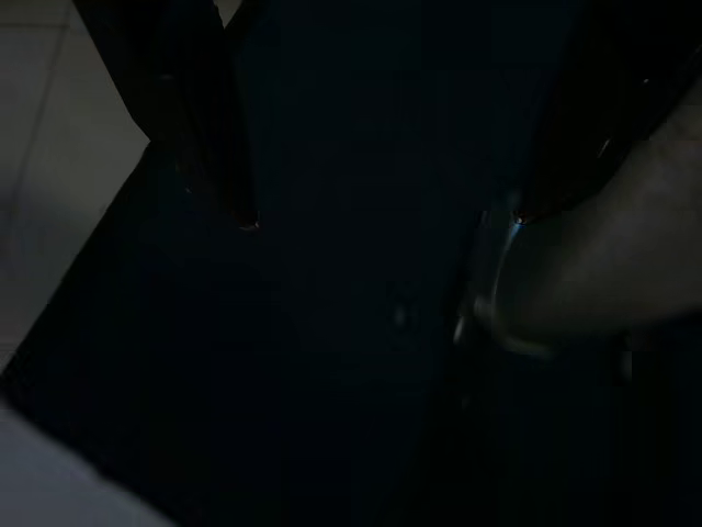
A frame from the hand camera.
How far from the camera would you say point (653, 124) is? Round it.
0.07 m
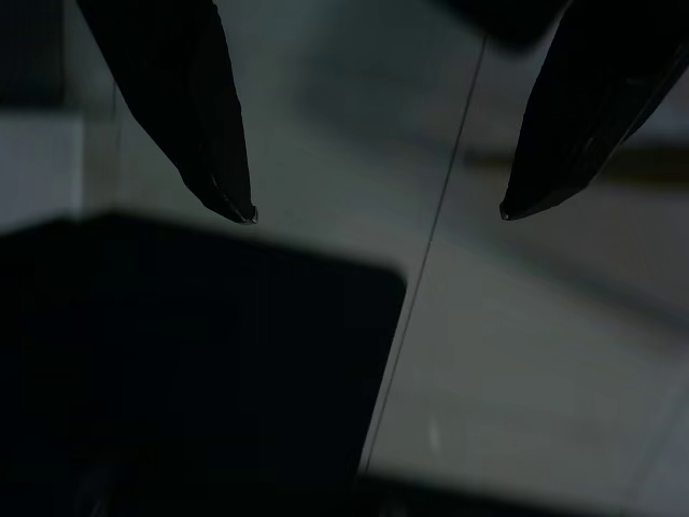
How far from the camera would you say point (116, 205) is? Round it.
0.76 m
